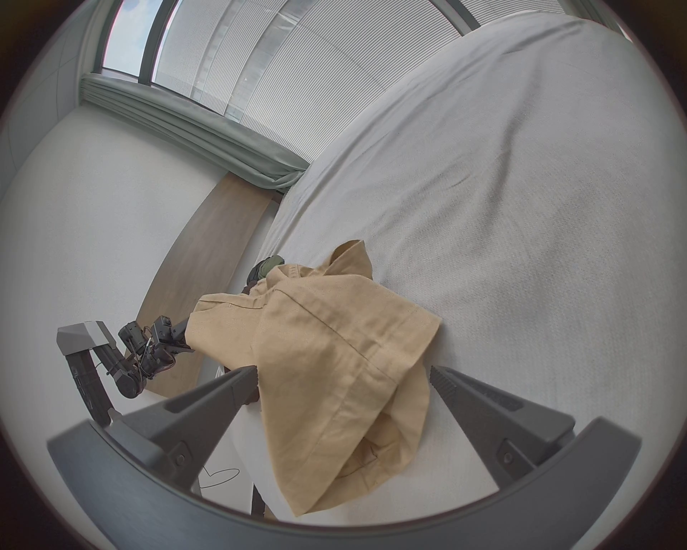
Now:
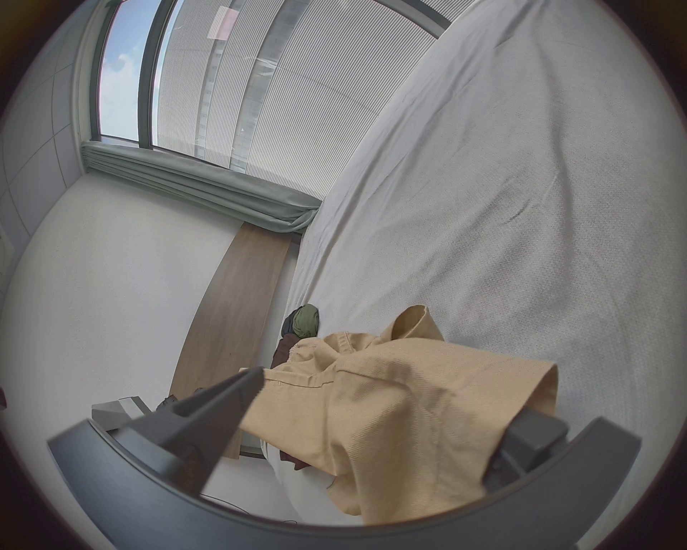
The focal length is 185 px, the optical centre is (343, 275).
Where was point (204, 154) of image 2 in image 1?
[201, 97]
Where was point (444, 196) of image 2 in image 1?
[409, 166]
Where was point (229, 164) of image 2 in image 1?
[224, 112]
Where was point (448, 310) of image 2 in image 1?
[386, 254]
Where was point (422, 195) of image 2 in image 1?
[393, 164]
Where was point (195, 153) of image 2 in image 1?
[192, 94]
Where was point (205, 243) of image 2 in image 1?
[186, 187]
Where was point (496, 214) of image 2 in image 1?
[443, 182]
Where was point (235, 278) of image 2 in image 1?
[210, 226]
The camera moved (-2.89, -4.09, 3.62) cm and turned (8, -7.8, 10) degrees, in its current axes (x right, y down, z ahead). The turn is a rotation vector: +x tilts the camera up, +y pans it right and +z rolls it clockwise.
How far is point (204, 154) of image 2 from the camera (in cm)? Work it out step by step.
Match in image 1: (201, 97)
Lens distortion: too large to triangulate
Estimated depth: about 102.4 cm
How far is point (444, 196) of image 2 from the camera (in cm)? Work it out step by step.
Match in image 1: (409, 166)
Lens distortion: too large to triangulate
Estimated depth: about 21.5 cm
